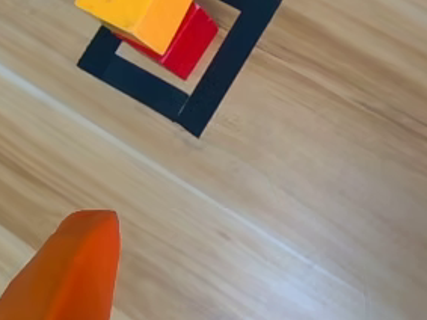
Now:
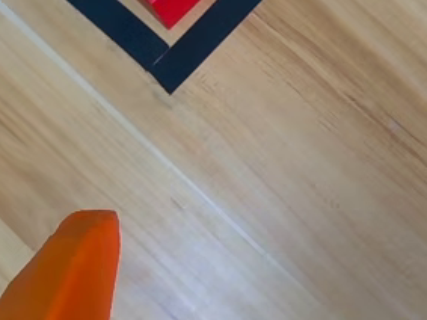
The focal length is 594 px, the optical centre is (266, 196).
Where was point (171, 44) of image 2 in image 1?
[190, 93]
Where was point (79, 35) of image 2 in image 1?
[110, 104]
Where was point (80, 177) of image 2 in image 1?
[135, 228]
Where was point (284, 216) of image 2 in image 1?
[322, 226]
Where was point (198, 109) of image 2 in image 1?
[225, 145]
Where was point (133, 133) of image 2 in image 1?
[173, 179]
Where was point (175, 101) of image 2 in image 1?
[204, 143]
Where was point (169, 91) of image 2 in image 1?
[197, 135]
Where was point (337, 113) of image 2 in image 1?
[351, 121]
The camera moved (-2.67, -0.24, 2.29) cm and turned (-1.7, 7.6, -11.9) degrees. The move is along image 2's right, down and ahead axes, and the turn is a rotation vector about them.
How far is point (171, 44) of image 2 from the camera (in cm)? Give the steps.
Match in image 1: (190, 93)
Lens distortion: small
With the camera's turn undone = (190, 93) rotated by (1.7, -7.6, 11.9) degrees = (134, 50)
Parallax in x = 134 - 171 = -37 px
Pixels from centre = 134 - 266 = -132 px
Depth = (focal length × move right - pixels from centre × move ahead) / parallax = (594 × (-2.67) - (-132) × 2.29) / (-37) = (-1585.98 - (-302.28)) / (-37) = -1283.7 / (-37) = 34.7 cm
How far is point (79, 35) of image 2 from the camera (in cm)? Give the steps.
Match in image 1: (110, 104)
Lens distortion: small
With the camera's turn undone = (110, 104) rotated by (1.7, -7.6, 11.9) degrees = (47, 41)
Parallax in x = 47 - 79 = -32 px
Pixels from centre = 47 - 266 = -219 px
Depth = (focal length × move right - pixels from centre × move ahead) / parallax = (594 × (-2.67) - (-219) × 2.29) / (-32) = (-1585.98 - (-501.51)) / (-32) = -1084.47 / (-32) = 33.9 cm
